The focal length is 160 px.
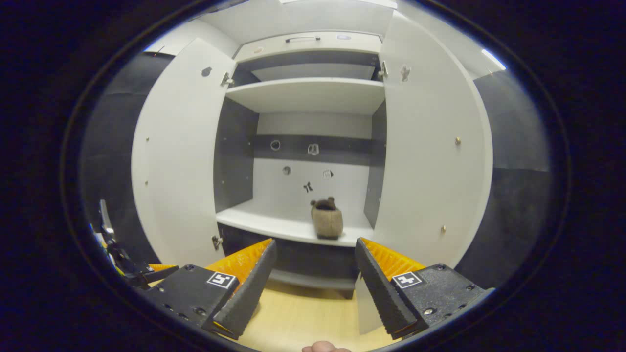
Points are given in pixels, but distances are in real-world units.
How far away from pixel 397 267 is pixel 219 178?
51.1 centimetres

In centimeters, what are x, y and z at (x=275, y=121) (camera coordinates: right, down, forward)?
(-18.0, -31.3, 67.3)

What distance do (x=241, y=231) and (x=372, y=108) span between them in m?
0.75

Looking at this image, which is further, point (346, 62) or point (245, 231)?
point (245, 231)

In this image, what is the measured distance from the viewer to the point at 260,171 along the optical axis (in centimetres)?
69.6

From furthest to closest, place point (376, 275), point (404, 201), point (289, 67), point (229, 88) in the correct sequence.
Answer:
point (289, 67), point (229, 88), point (404, 201), point (376, 275)

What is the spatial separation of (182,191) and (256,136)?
486 millimetres

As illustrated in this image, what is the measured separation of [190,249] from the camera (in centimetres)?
27.6

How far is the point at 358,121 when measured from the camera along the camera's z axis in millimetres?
621

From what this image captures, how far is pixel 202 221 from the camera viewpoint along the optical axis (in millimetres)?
343

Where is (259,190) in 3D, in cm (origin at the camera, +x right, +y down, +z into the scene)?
(-25.2, 5.6, 70.0)

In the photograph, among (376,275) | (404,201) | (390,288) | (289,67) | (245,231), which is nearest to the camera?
(390,288)

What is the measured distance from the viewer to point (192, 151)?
0.979ft

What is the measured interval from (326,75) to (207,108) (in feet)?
1.55

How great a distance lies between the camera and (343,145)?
638mm

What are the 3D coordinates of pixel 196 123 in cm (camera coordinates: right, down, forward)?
(-29.6, -16.2, 28.9)

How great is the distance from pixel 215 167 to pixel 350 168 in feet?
1.65

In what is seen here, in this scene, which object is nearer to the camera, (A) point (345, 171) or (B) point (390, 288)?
(B) point (390, 288)

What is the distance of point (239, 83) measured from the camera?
42.3cm

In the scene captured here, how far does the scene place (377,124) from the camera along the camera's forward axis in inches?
19.71

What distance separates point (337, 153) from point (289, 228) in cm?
39.8

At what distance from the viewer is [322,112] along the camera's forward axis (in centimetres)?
63.5

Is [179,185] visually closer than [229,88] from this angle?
Yes
